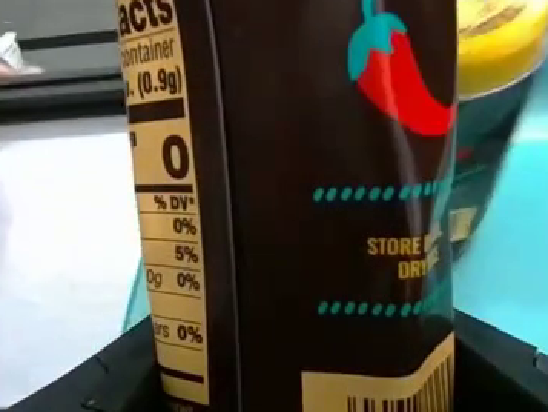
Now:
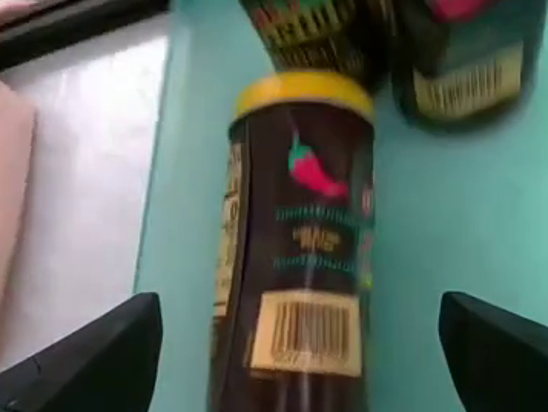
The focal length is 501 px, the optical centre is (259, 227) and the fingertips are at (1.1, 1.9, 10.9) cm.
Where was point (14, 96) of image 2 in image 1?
out of view
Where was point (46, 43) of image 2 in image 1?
[12, 115]
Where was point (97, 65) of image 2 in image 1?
[60, 147]
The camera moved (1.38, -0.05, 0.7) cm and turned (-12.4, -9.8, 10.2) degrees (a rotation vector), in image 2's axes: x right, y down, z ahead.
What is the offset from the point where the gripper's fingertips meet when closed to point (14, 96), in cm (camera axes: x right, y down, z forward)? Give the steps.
Same point in image 1: out of view, so can't triangulate
Estimated depth: about 26.6 cm
Right of the camera: about -13.1 cm
Down from the camera: about -7.1 cm
From the fingertips = (right, down, depth) - fingertips = (-13.1, -7.1, 26.6) - (1.1, 1.9, 10.9) = (-14.2, -9.0, 15.7) cm
Would the fingertips close on that exact spot? no
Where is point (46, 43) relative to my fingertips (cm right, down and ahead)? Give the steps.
Same point in image 1: (12, 115)
Lens distortion: small
Corrected for the turn = (12, 115) rotated by (12.4, 9.8, -10.2) degrees = (74, 46)
Disparity in x = 74 - 46 = 28 px
Pixels from centre = 74 - 259 = -185 px
Depth = (focal length * move right - pixels from centre * move ahead) / disparity = (501 * 1.38 - (-185) * 0.7) / 28 = (691.38 - (-129.5)) / 28 = 820.88 / 28 = 29.3 cm
Right of the camera: about -12.6 cm
Down from the camera: about -10.9 cm
From the fingertips = (right, down, depth) - fingertips = (-12.6, -10.9, 29.3) - (1.1, 1.9, 10.9) = (-13.7, -12.8, 18.4) cm
Would the fingertips close on that exact spot? no
